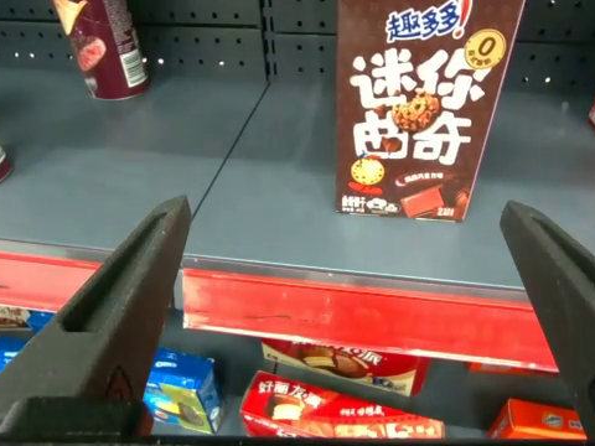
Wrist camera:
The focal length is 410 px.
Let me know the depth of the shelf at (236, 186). 311 mm or so.
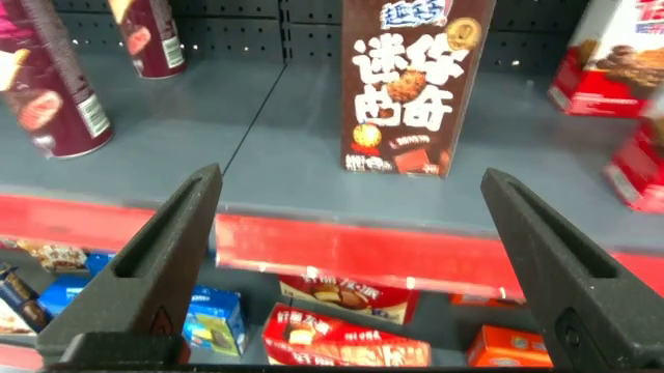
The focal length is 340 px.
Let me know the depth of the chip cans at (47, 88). 268 mm or so.
